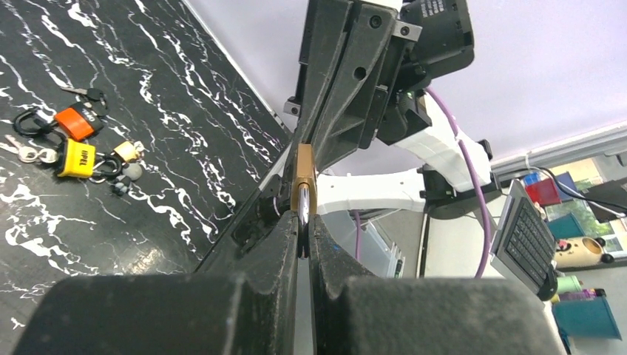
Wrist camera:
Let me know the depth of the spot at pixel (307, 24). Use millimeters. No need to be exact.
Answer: 220mm.
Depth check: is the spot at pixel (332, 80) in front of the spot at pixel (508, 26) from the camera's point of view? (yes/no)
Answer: Yes.
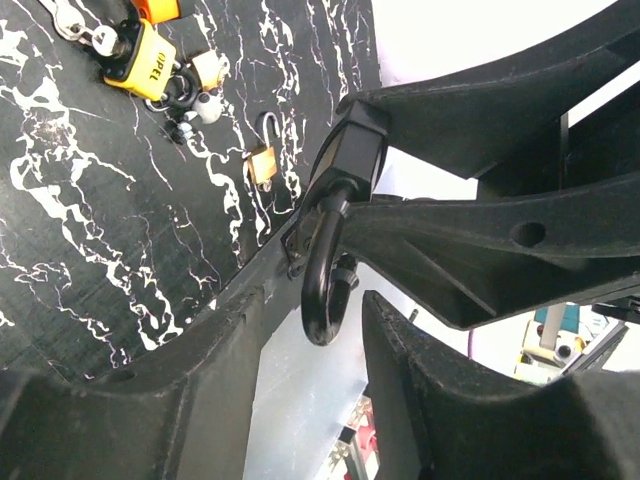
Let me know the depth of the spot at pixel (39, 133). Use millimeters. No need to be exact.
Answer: 281mm.
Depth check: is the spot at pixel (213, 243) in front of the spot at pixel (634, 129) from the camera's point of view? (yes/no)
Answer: No.
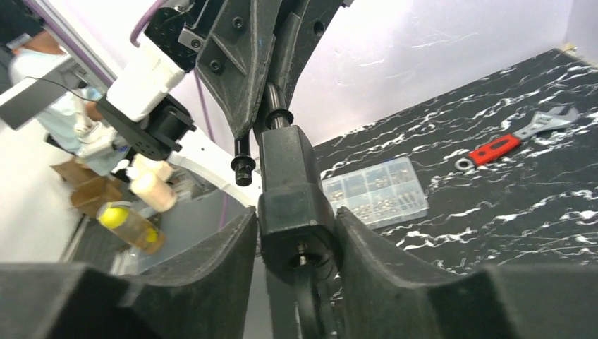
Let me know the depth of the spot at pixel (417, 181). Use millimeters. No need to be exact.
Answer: 610mm.
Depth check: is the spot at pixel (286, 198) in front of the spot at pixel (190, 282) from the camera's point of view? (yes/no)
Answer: No.
